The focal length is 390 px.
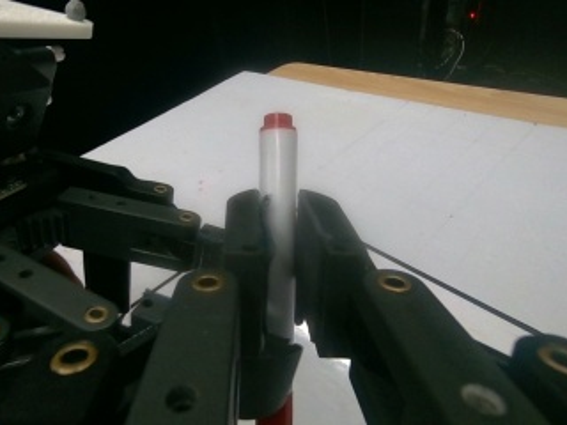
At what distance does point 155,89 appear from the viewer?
4.375ft

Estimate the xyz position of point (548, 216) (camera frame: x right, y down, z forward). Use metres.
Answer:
(0.174, 0.003, 0.270)

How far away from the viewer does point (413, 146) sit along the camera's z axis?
1.188ft

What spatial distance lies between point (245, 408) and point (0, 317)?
0.182 feet

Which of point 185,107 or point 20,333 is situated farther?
point 185,107

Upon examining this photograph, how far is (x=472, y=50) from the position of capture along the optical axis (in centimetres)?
175.7

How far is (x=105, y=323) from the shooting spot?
7.3 cm

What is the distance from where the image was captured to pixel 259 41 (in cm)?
146.5

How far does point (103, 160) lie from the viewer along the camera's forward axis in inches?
17.17

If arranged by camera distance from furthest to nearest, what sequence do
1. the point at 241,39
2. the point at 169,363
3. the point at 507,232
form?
the point at 241,39
the point at 507,232
the point at 169,363

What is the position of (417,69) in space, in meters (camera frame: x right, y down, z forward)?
(0.536, -0.578, 1.610)

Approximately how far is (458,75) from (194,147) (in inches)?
68.54

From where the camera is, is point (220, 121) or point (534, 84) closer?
point (220, 121)

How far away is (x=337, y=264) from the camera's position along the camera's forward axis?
0.239 feet

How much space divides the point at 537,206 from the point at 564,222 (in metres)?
0.019

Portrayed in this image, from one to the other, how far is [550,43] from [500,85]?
0.835ft

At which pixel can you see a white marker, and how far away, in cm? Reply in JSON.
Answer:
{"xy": [279, 190], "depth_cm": 9.6}

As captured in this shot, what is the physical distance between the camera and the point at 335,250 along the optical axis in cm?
7.3
